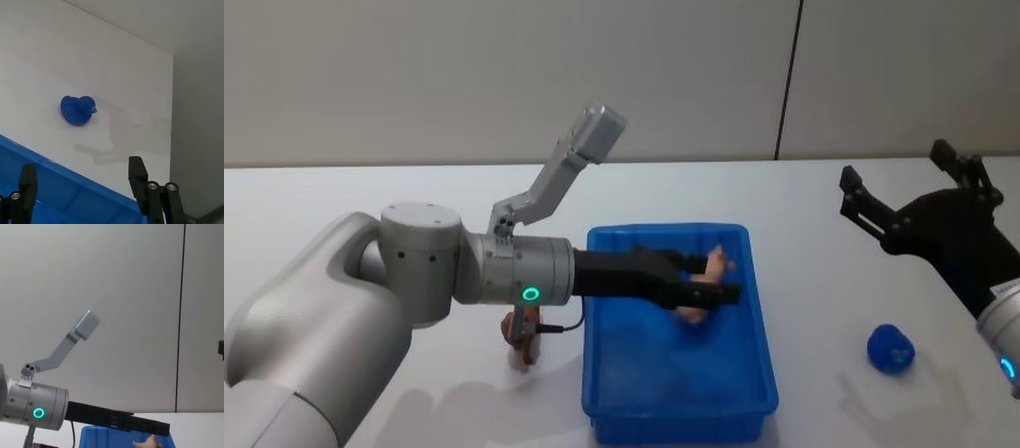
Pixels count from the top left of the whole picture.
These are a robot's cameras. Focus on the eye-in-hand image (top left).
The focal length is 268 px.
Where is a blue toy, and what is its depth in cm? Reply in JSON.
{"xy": [78, 109], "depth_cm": 38.2}
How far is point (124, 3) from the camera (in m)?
0.628
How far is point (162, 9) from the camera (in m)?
0.608
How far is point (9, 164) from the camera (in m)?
0.268
